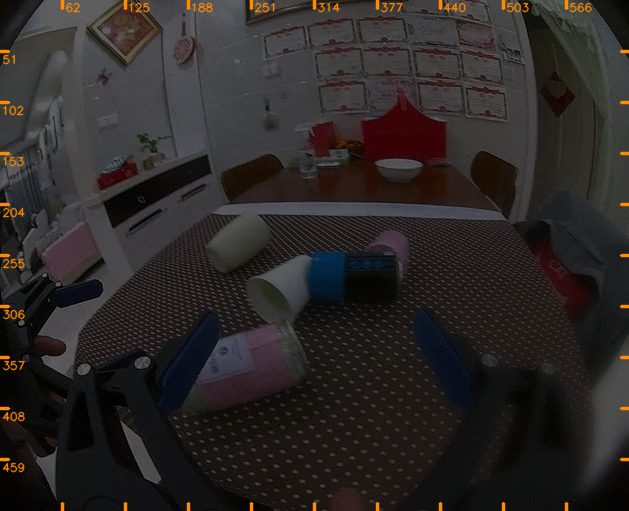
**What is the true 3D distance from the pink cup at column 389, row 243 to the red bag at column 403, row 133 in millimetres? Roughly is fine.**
913mm

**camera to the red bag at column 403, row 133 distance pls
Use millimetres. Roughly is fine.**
1011mm

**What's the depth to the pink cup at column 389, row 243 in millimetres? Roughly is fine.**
330mm

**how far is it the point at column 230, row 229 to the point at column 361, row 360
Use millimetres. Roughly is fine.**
309mm

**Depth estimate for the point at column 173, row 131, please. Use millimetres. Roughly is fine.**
1526mm

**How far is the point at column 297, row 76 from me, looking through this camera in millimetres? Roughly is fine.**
1168mm

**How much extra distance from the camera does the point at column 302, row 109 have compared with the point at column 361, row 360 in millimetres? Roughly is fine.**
1027mm

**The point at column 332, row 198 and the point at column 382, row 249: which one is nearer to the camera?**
the point at column 382, row 249

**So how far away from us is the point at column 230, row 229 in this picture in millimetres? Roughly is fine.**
415mm

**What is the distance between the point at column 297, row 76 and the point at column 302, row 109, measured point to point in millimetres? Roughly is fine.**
220mm

